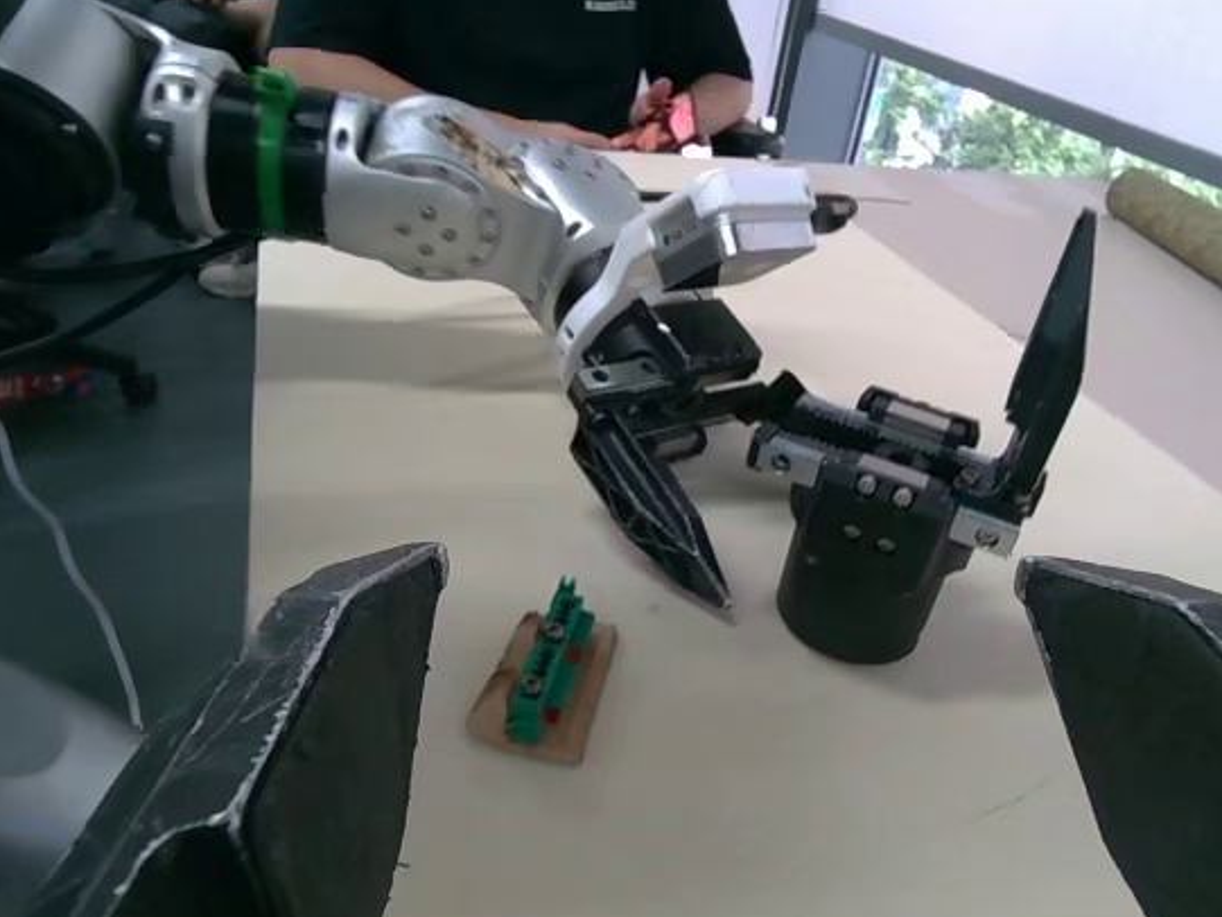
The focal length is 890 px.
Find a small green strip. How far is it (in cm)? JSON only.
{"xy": [278, 91], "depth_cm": 30.1}
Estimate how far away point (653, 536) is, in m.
0.277
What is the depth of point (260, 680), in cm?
6.7
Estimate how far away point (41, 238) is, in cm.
28.4
